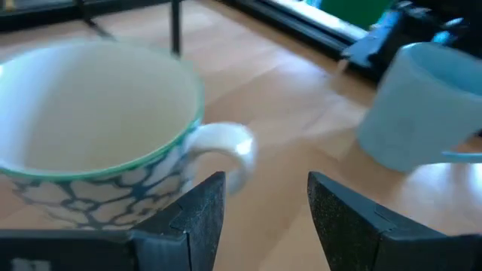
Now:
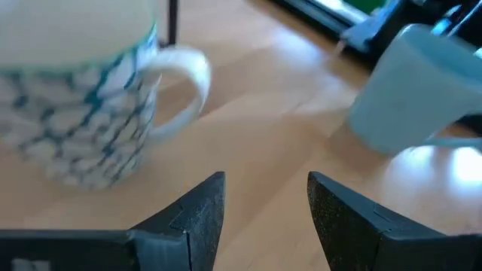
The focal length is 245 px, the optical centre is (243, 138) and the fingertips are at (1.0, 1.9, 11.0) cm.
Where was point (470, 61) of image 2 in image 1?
[477, 73]
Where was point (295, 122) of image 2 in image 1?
[304, 145]
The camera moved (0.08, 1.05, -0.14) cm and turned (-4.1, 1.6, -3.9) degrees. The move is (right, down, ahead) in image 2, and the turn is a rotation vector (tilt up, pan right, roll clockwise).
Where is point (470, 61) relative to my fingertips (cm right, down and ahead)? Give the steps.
Same point in image 1: (477, 73)
Lens distortion: small
Without the rotation = (477, 73) rotated by (4.1, -1.6, 3.9) degrees = (473, 72)
Parallax in y = 72 - 61 = 11 px
Pixels from centre = 72 - 138 = -66 px
Depth = (focal length * move down - pixels from centre * move ahead) / parallax = (245 * 1.05 - (-66) * (-0.14)) / 11 = (257.25 - 9.24) / 11 = 248.01 / 11 = 22.5 cm
Right of the camera ~ 21.2 cm
Down from the camera ~ -7.2 cm
From the fingertips = (right, down, depth) - fingertips = (21.2, -7.2, 22.5) - (1.0, 1.9, 11.0) = (20.2, -9.1, 11.5) cm
Would the fingertips close on that exact spot? no
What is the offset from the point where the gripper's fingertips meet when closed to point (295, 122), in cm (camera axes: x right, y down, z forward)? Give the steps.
Same point in image 1: (304, 145)
Lens distortion: small
Without the rotation = (304, 145) rotated by (4.1, -1.6, 3.9) degrees = (297, 131)
Parallax in y = 131 - 122 = 9 px, too small to triangulate
Estimated depth ~ 25.0 cm
Right of the camera = (x - centre x) * depth / focal length = (295 - 243) * 25.0 / 245 = 5.3 cm
Down from the camera = (y - centre y) * depth / focal length = (122 - 138) * 25.0 / 245 = -1.6 cm
From the fingertips = (right, down, depth) - fingertips = (5.3, -1.6, 25.0) - (1.0, 1.9, 11.0) = (4.3, -3.5, 14.0) cm
Would the fingertips close on that exact spot? no
